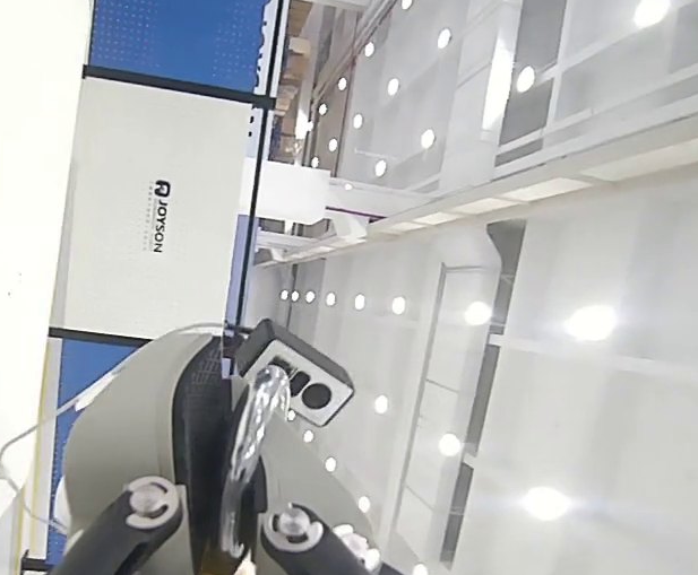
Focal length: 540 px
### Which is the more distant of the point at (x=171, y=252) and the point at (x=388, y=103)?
The point at (x=388, y=103)

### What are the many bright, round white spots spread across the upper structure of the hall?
They are ceiling lights.

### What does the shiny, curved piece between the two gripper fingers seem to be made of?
It seems to be made of clear, glossy plastic or glass, or possibly polished metal.

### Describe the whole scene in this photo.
The view is turned sideways and shows a large indoor hall with a white ceiling dotted with many bright round lights. A pale panel with printed lettering sits between blue sections on one side. Parts of a grey and black robot, including two dark gripper fingers, are in the foreground.

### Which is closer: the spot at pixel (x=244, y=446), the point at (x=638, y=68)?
The spot at pixel (x=244, y=446)

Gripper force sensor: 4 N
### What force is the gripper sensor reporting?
4 N

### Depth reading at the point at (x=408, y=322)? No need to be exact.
6.1 m

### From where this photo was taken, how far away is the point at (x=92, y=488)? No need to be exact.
0.1 m

